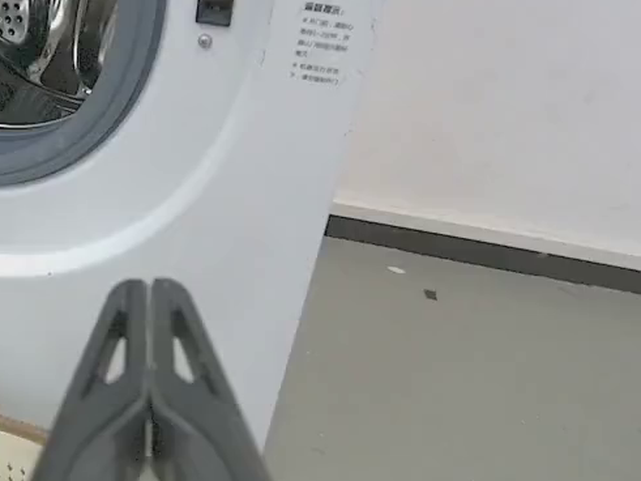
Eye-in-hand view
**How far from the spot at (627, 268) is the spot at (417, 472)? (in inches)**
20.7 inches

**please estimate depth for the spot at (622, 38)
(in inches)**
36.1 inches

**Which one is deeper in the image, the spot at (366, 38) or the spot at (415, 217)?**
The spot at (415, 217)

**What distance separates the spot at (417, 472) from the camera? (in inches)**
29.7 inches

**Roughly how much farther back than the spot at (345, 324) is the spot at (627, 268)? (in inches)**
6.4 inches

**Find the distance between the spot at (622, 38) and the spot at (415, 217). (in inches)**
13.3 inches

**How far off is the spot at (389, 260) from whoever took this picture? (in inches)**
42.8 inches

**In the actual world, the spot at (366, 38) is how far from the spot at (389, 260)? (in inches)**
28.1 inches

